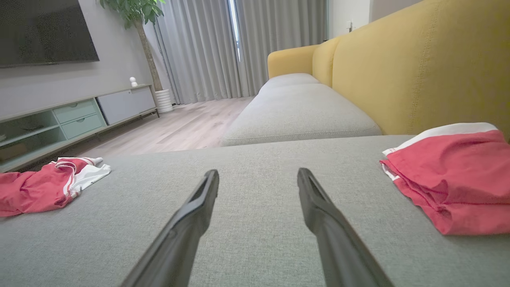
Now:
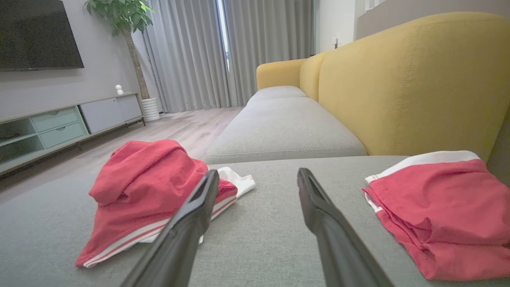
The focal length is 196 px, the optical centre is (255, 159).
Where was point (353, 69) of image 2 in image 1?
[369, 51]
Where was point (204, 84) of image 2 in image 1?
[215, 75]
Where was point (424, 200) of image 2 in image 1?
[441, 167]
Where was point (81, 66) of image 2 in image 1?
[96, 59]
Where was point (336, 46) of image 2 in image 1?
[350, 30]
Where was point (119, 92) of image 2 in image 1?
[133, 84]
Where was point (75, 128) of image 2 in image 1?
[94, 119]
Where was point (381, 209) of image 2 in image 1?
[399, 177]
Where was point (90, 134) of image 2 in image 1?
[108, 125]
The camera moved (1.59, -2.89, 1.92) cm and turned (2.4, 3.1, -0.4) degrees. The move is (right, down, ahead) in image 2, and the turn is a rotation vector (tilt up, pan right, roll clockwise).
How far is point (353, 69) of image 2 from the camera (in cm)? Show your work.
Match in image 1: (369, 51)
Lens distortion: small
Without the rotation = (369, 51) rotated by (-2.4, -3.1, 0.4) degrees = (354, 65)
Shift in y = 65 - 69 = -4 px, too small to triangulate
Estimated depth ~ 78.8 cm
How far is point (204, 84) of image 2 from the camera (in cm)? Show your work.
Match in image 1: (215, 75)
Lens distortion: small
Without the rotation = (215, 75) rotated by (-2.4, -3.1, 0.4) degrees = (205, 83)
Shift in x = 205 - 204 = 1 px, too small to triangulate
Estimated depth ~ 368.5 cm
